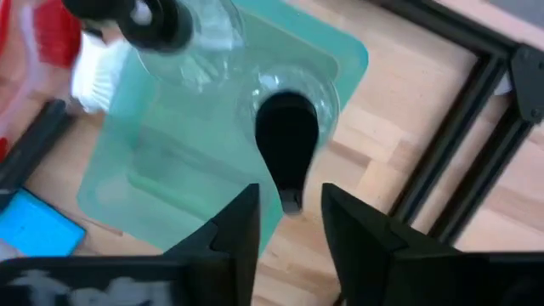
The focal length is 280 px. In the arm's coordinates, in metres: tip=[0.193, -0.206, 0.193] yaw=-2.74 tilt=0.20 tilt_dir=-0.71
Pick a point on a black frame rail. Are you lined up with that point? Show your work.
Black frame rail: pixel (505, 55)
Spot straight below the gripper: (296, 135)
Error right in the picture ≈ 0.200 m
Error up in the picture ≈ 0.082 m
Picture right, in the arm's axes = (cos(yaw), sin(yaw)) = (cos(-2.74), sin(-2.74)) = (-0.920, -0.391)
Picture up, in the arm's axes = (-sin(yaw), cos(yaw)) = (0.391, -0.920)
Move = error right * picture right + error up * picture up = 0.200 * (-0.920, -0.391) + 0.082 * (0.391, -0.920) = (-0.152, -0.154) m
New position = tip + move = (0.193, -0.206) + (-0.152, -0.154) = (0.041, -0.360) m
Distance to move = sqrt((-0.152)^2 + (-0.154)^2) = 0.216 m
Lined up (within 0.02 m)? 0.216 >= 0.02, so no
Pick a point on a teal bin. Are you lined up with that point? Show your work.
Teal bin: pixel (176, 161)
Spot straight below the gripper: (296, 135)
Error right in the picture ≈ -0.139 m
Error up in the picture ≈ -0.032 m
Picture right, in the arm's axes = (cos(yaw), sin(yaw)) = (cos(-2.74), sin(-2.74)) = (-0.920, -0.391)
Picture up, in the arm's axes = (-sin(yaw), cos(yaw)) = (0.391, -0.920)
Move = error right * picture right + error up * picture up = -0.139 * (-0.920, -0.391) + (-0.032) * (0.391, -0.920) = (0.115, 0.084) m
New position = tip + move = (0.193, -0.206) + (0.115, 0.084) = (0.308, -0.122) m
Distance to move = sqrt(0.115^2 + 0.084^2) = 0.142 m
Lined up (within 0.02 m)? 0.142 >= 0.02, so no
